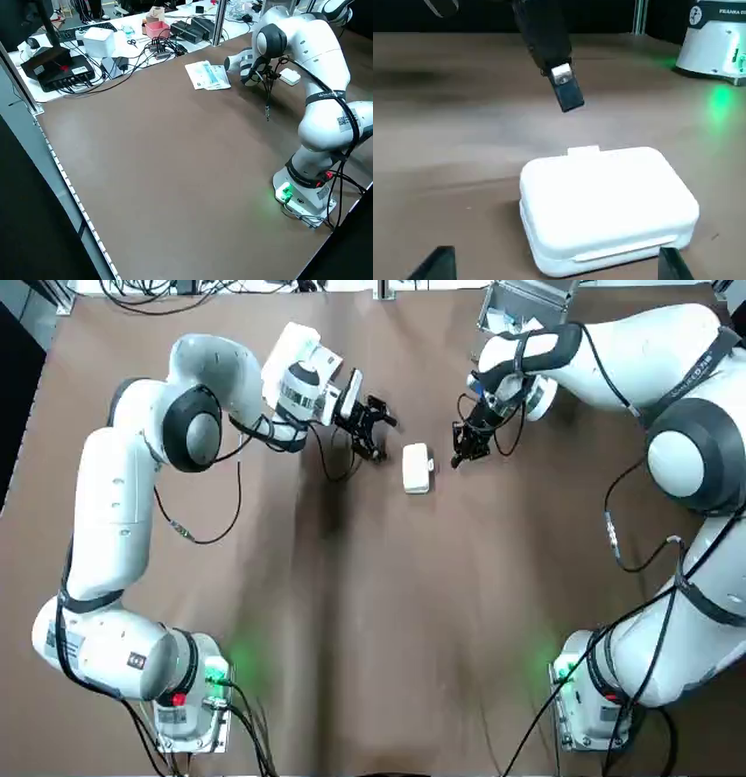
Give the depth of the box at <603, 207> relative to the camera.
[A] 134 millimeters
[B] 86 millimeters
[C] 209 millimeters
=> C
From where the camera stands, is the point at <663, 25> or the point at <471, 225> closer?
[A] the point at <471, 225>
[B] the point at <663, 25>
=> A
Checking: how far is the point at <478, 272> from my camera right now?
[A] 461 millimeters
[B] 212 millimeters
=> B
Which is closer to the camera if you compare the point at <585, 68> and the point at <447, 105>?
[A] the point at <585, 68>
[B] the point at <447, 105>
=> B
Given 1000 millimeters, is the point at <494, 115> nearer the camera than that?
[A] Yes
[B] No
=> A
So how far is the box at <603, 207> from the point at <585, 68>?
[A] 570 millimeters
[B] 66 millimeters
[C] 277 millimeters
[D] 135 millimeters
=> A
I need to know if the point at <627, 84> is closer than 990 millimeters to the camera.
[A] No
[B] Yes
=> B
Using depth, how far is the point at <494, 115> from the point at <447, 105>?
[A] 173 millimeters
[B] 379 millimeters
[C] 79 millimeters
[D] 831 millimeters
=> C
